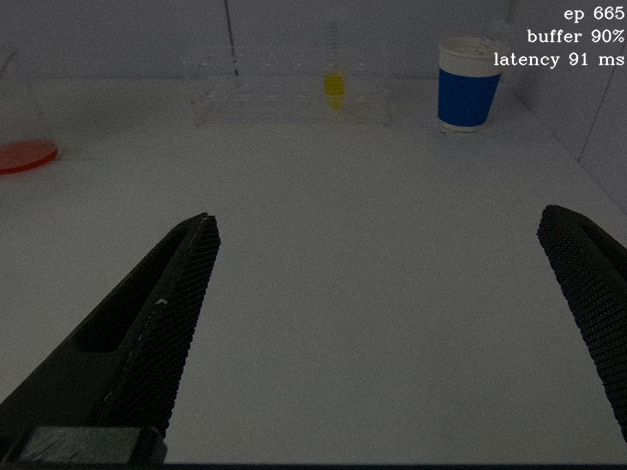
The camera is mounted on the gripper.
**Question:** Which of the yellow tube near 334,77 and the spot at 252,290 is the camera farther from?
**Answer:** The yellow tube near 334,77 is further away.

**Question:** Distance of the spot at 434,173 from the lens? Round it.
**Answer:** It's about 42 cm away.

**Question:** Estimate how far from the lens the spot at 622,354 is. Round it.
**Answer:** Depth: 8 cm.

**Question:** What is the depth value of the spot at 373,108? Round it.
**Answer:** Approximately 53 cm.

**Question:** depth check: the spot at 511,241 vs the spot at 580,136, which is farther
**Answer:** It would be the spot at 580,136.

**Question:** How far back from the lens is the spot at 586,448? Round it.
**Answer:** About 20 cm from the camera.

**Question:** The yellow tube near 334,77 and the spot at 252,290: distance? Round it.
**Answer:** The distance is about 30 cm.

